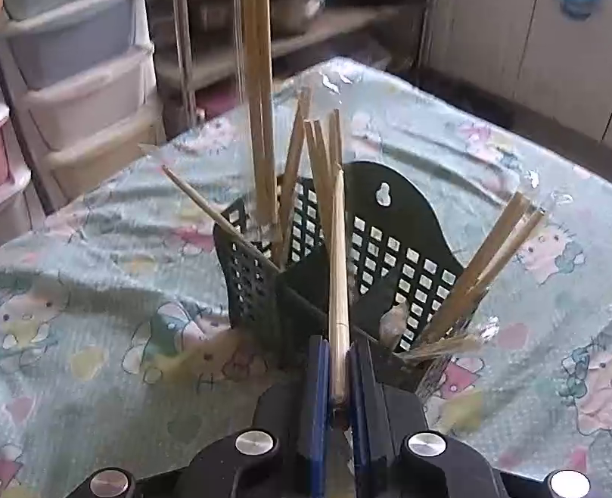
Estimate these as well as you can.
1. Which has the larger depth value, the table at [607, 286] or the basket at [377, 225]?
The table.
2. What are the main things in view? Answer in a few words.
Chopsticks, dark holder, patterned tablecloth, gripper, plastic drawers
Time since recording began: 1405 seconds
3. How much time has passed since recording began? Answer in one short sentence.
1405 seconds have passed since recording began.
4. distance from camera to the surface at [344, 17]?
55 inches.
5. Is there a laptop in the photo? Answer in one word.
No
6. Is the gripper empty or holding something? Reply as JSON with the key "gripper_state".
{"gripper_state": "holding something"}
